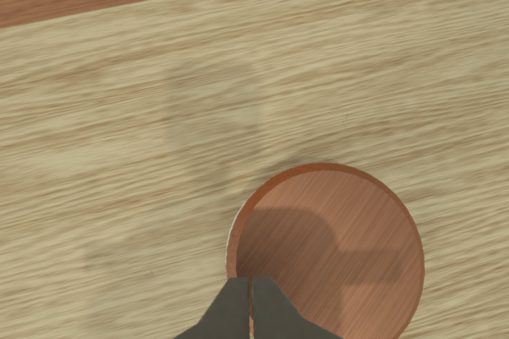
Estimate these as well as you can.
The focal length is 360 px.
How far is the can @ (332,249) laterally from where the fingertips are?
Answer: Right by 35 millimetres
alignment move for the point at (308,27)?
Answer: Right by 34 millimetres, up by 94 millimetres
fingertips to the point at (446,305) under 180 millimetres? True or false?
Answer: True
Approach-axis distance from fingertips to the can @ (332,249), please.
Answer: Approx. 40 millimetres
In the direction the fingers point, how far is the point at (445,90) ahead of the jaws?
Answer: Approx. 104 millimetres
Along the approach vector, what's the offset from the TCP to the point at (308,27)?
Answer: Approx. 112 millimetres
